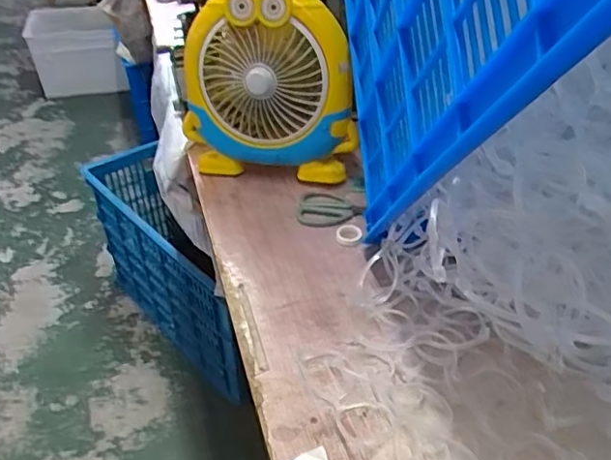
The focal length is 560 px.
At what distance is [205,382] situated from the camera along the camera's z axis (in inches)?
55.80

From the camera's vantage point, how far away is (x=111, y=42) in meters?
2.704

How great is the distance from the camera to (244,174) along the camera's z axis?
899 mm

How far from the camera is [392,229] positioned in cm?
61.8

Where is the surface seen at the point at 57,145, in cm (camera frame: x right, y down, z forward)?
(-112.5, -38.1, 258.0)

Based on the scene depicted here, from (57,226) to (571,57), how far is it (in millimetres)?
2058

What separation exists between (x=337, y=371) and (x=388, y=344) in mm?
63

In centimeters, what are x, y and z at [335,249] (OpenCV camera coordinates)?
(4.1, 2.6, 74.4)

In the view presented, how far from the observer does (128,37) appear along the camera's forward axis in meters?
1.985

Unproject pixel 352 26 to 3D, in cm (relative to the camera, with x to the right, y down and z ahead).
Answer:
(6.1, -26.2, 73.0)

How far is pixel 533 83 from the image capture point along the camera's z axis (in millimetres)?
270

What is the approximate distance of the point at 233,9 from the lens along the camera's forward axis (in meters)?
0.775

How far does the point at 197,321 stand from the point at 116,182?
0.638 m

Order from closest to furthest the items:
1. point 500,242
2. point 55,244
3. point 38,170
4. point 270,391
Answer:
point 500,242
point 270,391
point 55,244
point 38,170

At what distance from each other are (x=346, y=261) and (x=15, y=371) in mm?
1187

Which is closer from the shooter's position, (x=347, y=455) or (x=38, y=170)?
(x=347, y=455)

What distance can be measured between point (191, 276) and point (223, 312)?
0.145 m

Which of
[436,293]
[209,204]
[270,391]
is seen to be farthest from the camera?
[209,204]

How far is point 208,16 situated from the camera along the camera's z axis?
79.3 centimetres

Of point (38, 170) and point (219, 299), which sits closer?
point (219, 299)

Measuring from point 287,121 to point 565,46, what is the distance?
67.6 centimetres

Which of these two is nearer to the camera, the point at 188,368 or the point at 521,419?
the point at 521,419

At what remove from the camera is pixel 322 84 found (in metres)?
0.791
